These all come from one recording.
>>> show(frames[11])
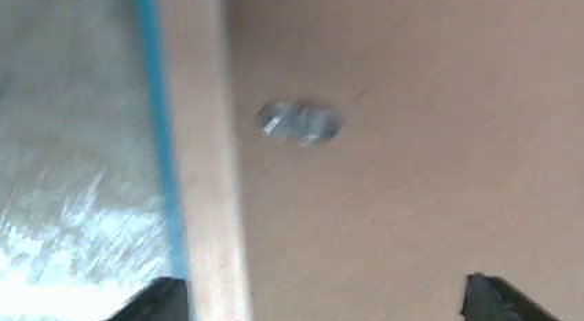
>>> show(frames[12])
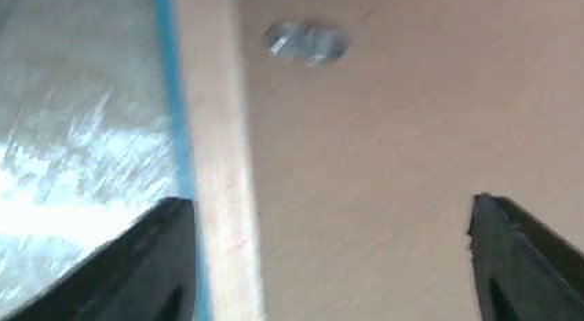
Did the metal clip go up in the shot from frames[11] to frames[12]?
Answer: Yes
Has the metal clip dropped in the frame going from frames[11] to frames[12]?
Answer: No
